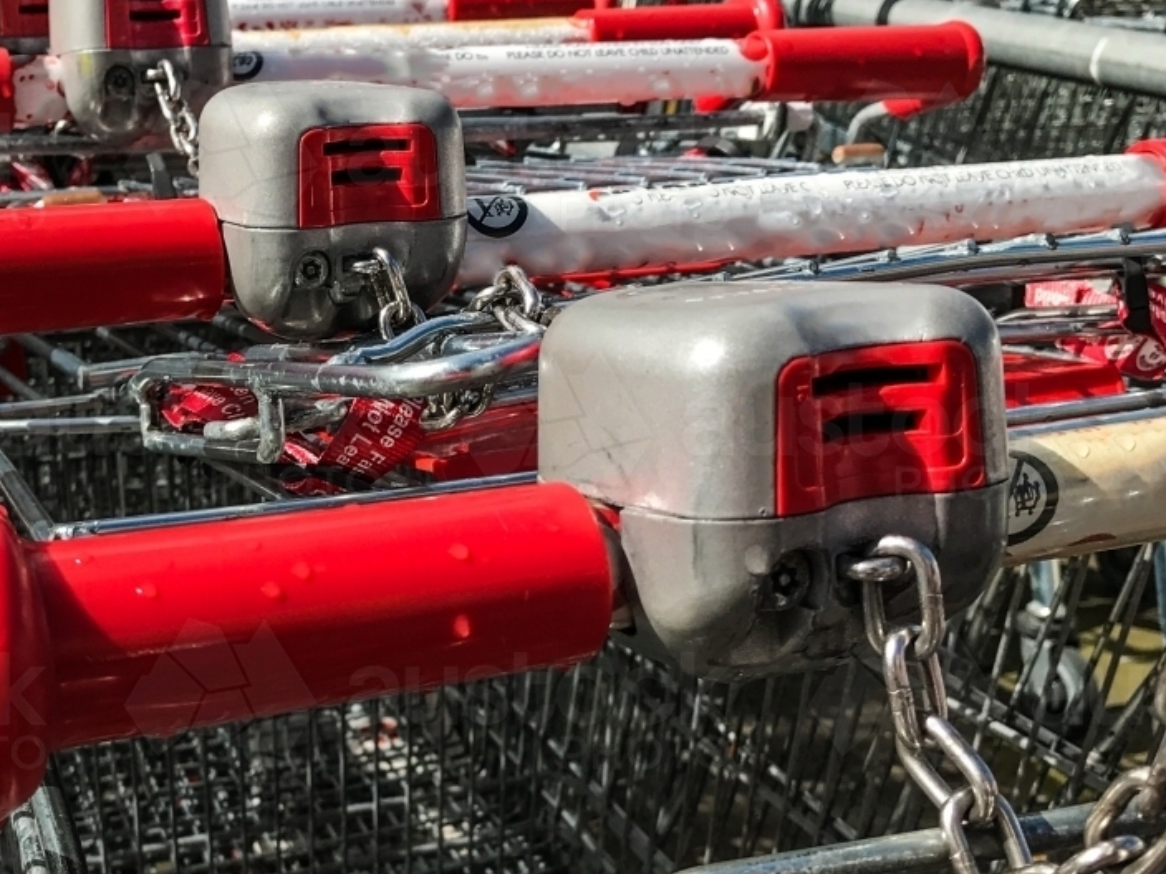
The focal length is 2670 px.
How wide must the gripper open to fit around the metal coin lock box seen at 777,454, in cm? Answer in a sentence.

Measured across, the metal coin lock box seen at 777,454 comes to 8.4 centimetres.

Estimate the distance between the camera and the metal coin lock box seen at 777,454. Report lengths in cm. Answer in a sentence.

The estimated depth of the metal coin lock box seen at 777,454 from the camera is 47.2 centimetres.

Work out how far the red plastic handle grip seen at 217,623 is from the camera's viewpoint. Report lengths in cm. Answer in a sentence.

The distance between the lens and the red plastic handle grip seen at 217,623 is 46.4 centimetres.

